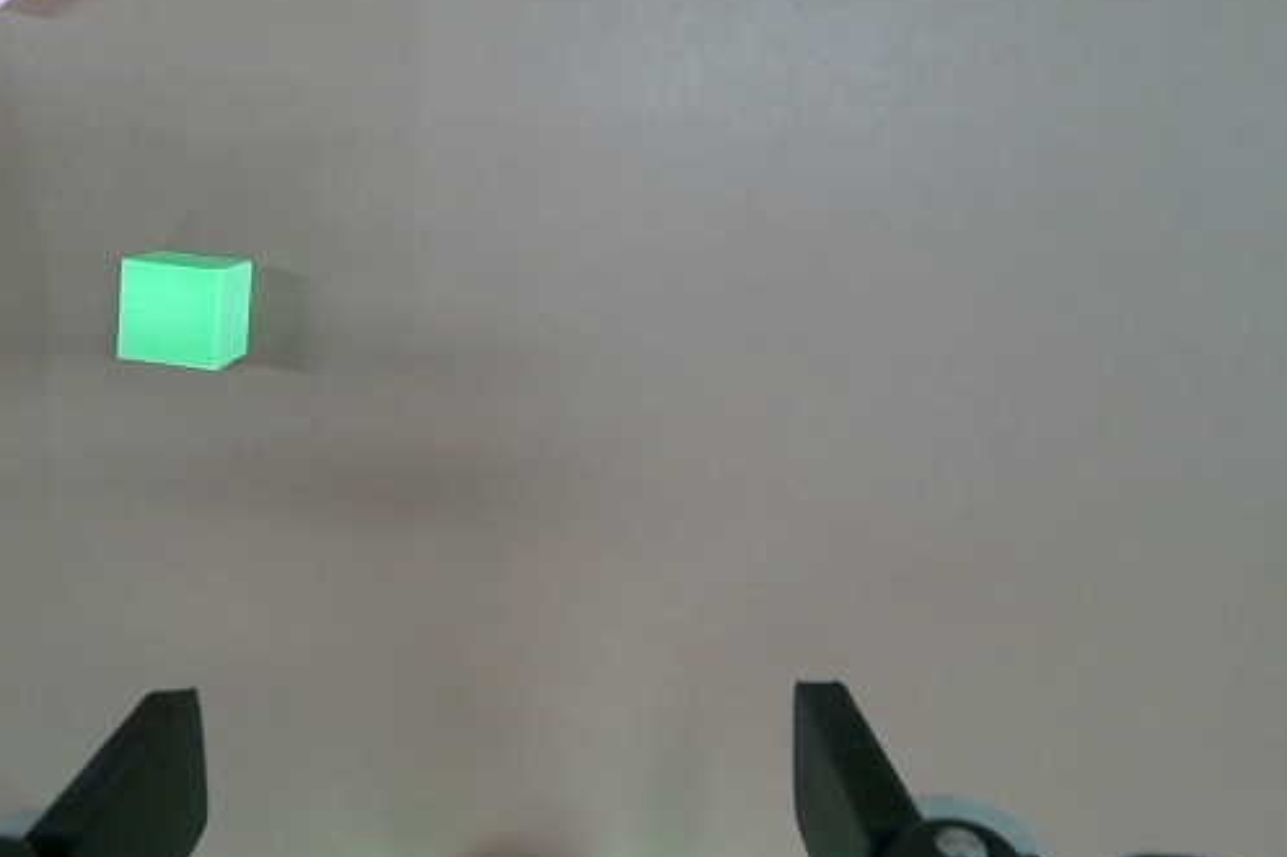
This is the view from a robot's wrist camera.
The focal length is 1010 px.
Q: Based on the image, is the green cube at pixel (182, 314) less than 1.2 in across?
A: no
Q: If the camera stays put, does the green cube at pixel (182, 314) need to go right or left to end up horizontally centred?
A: right
